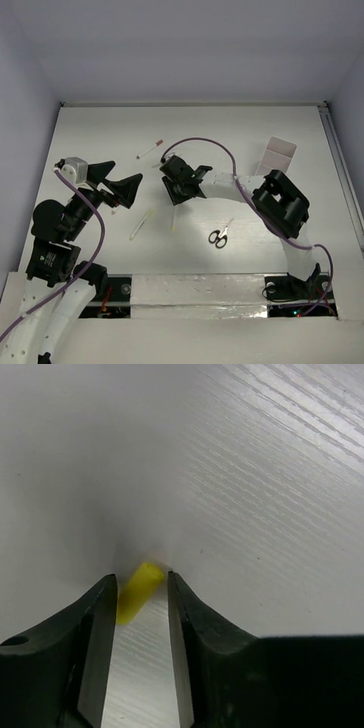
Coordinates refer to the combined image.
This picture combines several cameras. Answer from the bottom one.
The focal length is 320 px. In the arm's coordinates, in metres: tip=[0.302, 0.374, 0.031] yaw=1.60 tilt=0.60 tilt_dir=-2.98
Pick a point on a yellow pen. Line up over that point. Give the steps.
Yellow pen: pixel (135, 594)
Where the gripper would land: (141, 579)
Error right in the picture ~ -0.003 m
Error up in the picture ~ -0.009 m
Picture right, in the arm's axes = (cos(yaw), sin(yaw)) = (cos(1.60), sin(1.60)) = (-0.029, 1.000)
Picture up, in the arm's axes = (-sin(yaw), cos(yaw)) = (-1.000, -0.029)
Move = error right * picture right + error up * picture up = -0.003 * (-0.029, 1.000) + (-0.009) * (-1.000, -0.029) = (0.009, -0.003) m
Target = tip + move = (0.302, 0.374) + (0.009, -0.003) = (0.311, 0.371) m
Distance to move = sqrt(0.009**2 + (-0.003)**2) = 0.009 m
Lined up to begin with (within 0.02 m)? 0.009 < 0.02, so yes
